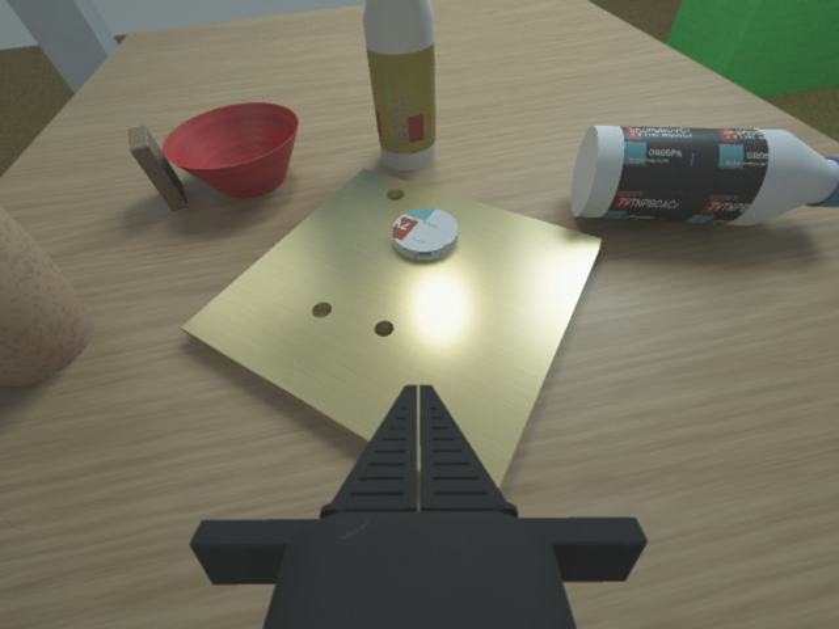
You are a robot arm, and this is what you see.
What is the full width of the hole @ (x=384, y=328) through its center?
1 centimetre
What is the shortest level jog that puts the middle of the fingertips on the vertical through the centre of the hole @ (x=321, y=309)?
10 centimetres
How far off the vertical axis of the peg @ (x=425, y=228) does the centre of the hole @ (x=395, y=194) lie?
5 centimetres
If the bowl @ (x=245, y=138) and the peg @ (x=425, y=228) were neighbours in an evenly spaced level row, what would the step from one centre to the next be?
18 centimetres
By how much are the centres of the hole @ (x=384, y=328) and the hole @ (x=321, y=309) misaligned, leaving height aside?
4 centimetres
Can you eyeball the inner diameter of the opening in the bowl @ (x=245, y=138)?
10 centimetres
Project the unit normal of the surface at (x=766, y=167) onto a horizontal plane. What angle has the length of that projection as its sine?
44 degrees
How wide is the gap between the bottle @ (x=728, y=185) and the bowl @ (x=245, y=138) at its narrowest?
21 centimetres
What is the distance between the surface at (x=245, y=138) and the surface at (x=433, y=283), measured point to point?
24 centimetres
